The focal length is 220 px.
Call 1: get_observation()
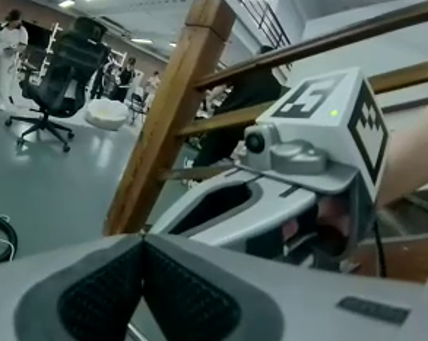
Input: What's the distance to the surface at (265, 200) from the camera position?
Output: Somewhere near 5.5 inches.
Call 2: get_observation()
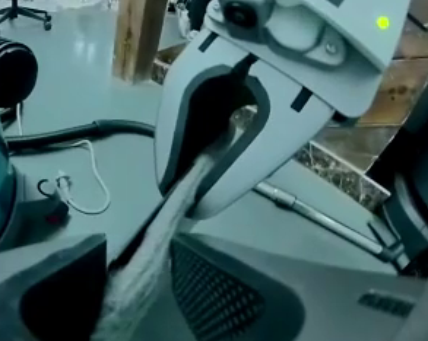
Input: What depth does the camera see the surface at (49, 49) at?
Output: 36.1 inches, roughly.
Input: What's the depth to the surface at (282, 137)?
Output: 4.7 inches, roughly.
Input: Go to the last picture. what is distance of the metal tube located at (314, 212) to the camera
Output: Looks like 26.2 inches.
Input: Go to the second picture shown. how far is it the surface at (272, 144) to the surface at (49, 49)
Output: Around 56.6 inches.
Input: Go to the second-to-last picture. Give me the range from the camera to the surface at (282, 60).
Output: 28.5 inches or so.
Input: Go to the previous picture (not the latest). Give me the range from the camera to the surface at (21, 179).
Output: 40.4 inches.
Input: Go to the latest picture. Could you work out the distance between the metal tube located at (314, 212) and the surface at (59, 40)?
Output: roughly 66.1 inches
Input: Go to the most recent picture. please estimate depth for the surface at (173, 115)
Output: About 5.6 inches from the camera.
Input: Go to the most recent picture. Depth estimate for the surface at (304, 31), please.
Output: It's about 3.8 inches away.
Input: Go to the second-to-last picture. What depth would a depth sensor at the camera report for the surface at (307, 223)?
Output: 5.7 inches, roughly.
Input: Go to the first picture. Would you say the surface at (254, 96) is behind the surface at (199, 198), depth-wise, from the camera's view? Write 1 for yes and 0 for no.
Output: 1
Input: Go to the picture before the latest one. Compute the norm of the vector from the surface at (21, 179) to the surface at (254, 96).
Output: Best guess: 77.0 inches.
